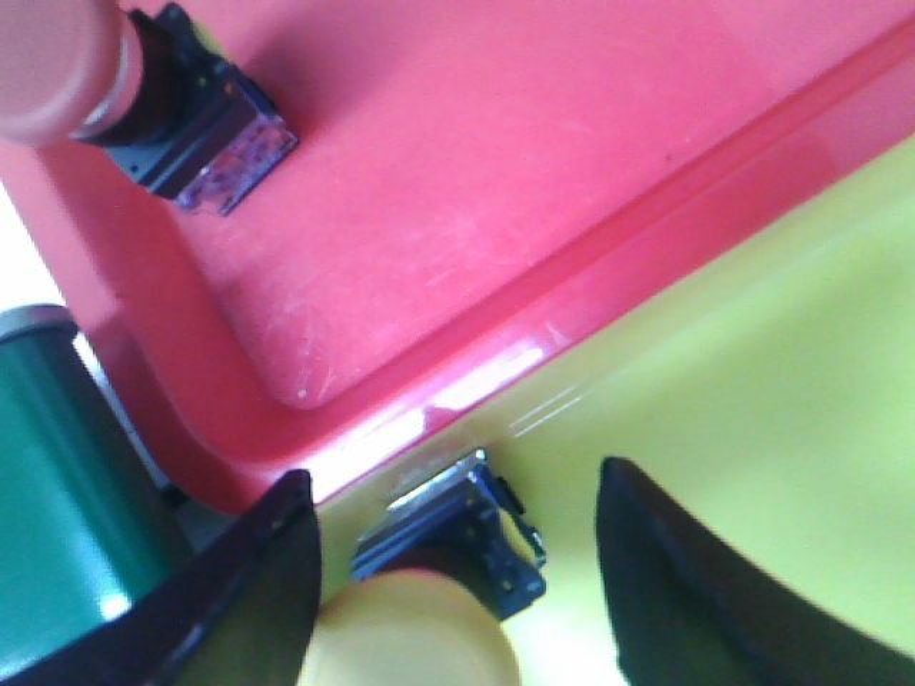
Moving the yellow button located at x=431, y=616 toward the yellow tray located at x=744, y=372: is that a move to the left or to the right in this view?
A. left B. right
B. right

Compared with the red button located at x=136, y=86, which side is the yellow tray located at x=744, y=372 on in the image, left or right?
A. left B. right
B. right

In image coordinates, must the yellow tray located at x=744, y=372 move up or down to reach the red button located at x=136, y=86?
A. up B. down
A. up

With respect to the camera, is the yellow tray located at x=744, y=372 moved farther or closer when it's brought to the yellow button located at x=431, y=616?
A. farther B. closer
B. closer

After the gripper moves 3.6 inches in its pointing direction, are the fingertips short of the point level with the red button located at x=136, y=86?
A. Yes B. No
B. No

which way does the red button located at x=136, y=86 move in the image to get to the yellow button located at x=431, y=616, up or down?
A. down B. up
A. down

